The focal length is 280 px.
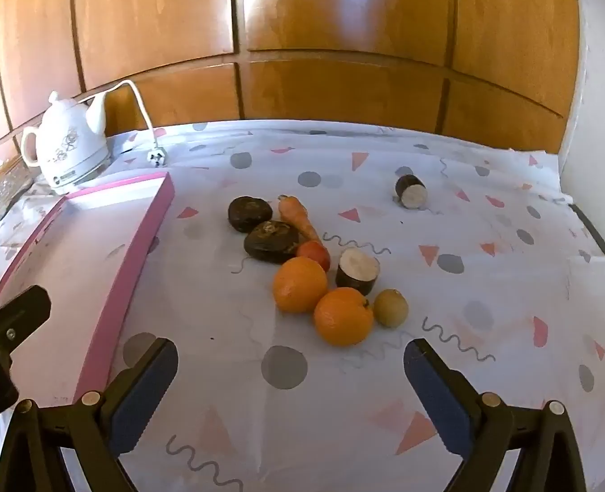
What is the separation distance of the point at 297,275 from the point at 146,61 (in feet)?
1.710

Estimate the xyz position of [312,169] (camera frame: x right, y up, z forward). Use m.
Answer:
(0.014, 0.103, 0.360)

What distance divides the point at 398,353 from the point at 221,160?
323 millimetres

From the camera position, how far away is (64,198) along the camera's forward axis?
281mm

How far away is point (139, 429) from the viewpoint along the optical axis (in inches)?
2.40

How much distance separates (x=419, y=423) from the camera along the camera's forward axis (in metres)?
0.130

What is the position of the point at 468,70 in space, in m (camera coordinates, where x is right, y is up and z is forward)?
(0.320, 0.338, 0.376)

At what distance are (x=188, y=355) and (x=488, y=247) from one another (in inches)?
12.22

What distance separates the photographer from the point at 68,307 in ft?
0.581

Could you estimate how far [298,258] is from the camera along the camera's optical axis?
0.645 feet

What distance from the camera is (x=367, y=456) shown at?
117mm

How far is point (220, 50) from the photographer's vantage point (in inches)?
15.26

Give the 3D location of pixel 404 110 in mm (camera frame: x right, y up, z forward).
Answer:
(195, 257, 452)

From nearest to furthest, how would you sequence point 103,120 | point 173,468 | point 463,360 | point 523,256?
point 173,468
point 463,360
point 523,256
point 103,120

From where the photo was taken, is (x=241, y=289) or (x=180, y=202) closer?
(x=241, y=289)

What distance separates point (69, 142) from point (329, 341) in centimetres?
50.8

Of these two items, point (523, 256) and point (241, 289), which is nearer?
point (241, 289)

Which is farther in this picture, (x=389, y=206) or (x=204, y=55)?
(x=204, y=55)

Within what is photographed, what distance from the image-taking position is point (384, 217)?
0.973ft

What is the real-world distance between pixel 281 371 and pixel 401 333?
0.090 m

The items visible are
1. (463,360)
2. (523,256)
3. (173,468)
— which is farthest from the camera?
(523,256)

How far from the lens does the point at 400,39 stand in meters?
0.361

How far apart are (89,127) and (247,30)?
33.0 cm
